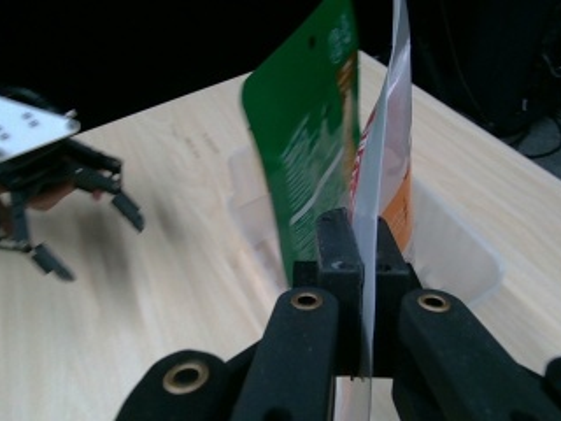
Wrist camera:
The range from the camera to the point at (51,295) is 40 cm.
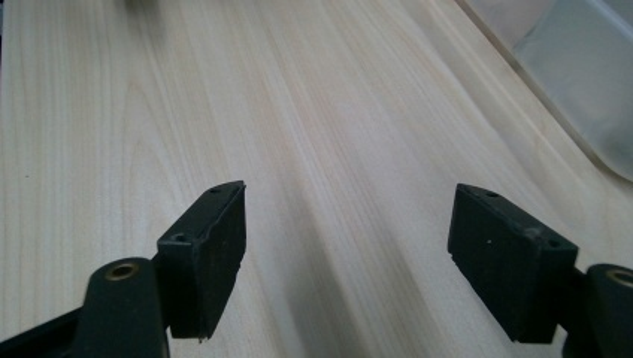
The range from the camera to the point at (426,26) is 19 cm.
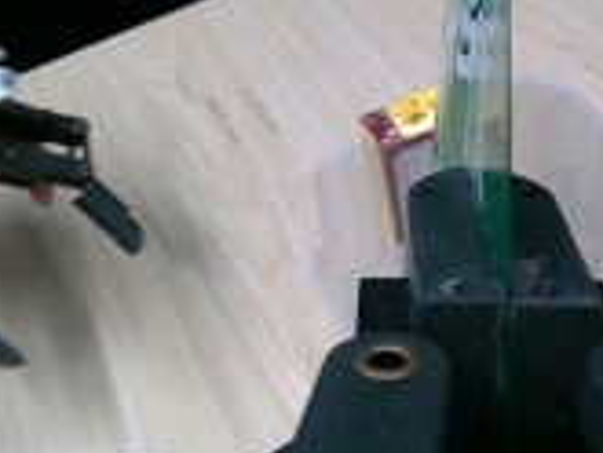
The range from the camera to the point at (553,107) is 37 cm.
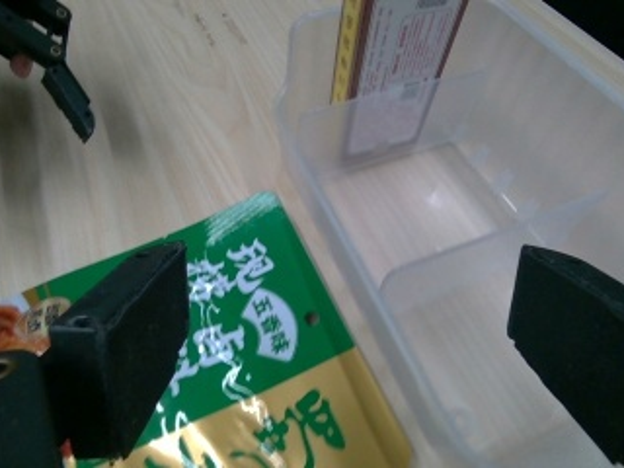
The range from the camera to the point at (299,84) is 25 cm.
